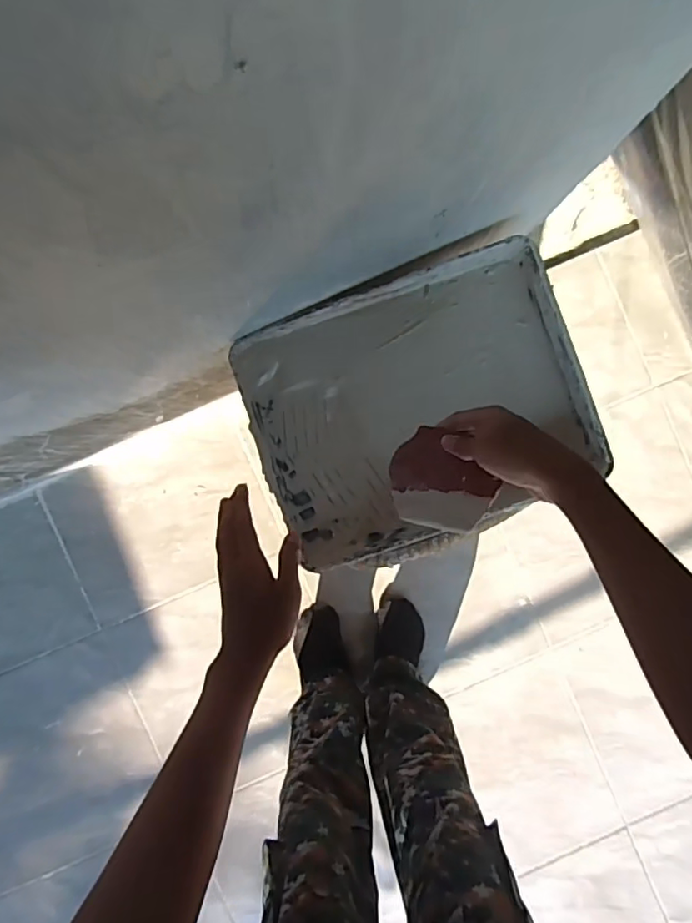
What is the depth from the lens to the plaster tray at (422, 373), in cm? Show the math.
Opposite edges: (263, 476), (578, 358)
Real size parallel to the image plane ≈ 37.7 cm
Apparent size = √((578 - 263)² + (476 - 358)²) = 336 px
Focal length ≈ 570 px
Depth = focal length · real size / apparent size = 570 · 37.7 / 336 = 64.0 cm
